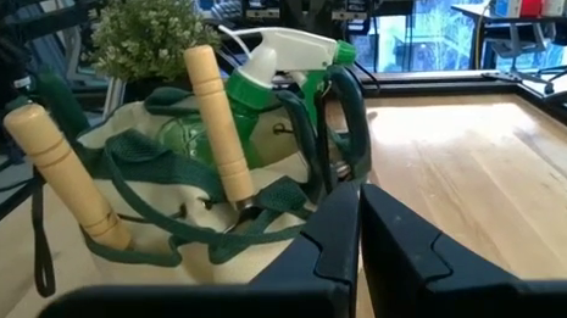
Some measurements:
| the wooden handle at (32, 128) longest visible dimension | 93 millimeters. |
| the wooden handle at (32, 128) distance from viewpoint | 178 millimeters. |
